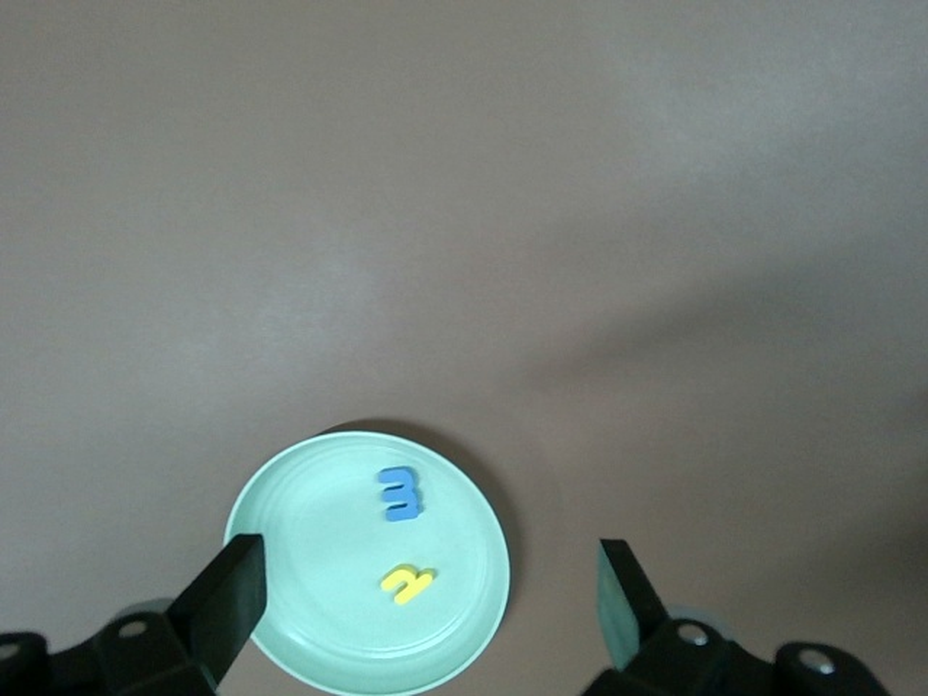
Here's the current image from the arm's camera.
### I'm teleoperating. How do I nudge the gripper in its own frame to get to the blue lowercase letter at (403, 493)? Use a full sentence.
You'd move 0.035 m to the left, 0.055 m down and 0.223 m forward.

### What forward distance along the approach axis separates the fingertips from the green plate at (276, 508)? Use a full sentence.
The fingertips would come level with the green plate at (276, 508) after a forward move of 0.234 m.

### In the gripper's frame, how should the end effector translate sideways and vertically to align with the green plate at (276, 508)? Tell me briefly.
Shift 0.129 m to the left and 0.070 m down.

